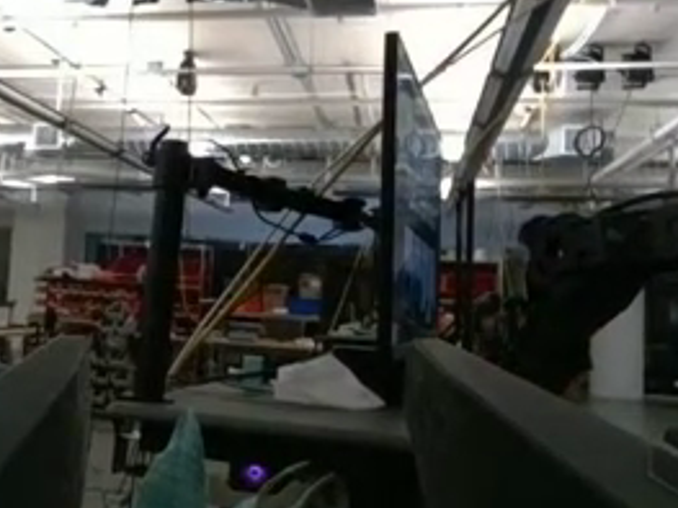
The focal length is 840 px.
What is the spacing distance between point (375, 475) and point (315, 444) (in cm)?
8.8

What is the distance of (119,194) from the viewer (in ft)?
17.265

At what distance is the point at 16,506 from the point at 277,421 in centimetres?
100.8

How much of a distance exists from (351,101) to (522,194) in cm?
123.7

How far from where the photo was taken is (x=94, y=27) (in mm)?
4803

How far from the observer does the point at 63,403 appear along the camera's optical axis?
0.275ft

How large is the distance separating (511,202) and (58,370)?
5393mm

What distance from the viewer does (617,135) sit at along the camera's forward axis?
5387 mm

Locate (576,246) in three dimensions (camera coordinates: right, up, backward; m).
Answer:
(0.174, 0.007, -0.678)

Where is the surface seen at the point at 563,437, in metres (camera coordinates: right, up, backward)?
(0.020, -0.016, -0.081)

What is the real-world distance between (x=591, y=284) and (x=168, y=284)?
64.6cm

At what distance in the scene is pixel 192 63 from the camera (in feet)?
16.888

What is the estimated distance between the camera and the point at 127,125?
533.0 cm

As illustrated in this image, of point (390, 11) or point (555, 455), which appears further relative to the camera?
point (390, 11)

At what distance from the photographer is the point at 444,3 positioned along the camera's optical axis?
4452mm

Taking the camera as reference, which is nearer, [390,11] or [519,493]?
[519,493]

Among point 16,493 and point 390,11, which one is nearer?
point 16,493

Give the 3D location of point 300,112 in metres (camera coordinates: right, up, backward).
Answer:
(-0.275, 0.944, -5.594)

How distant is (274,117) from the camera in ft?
18.328

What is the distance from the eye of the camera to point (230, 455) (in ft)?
3.536
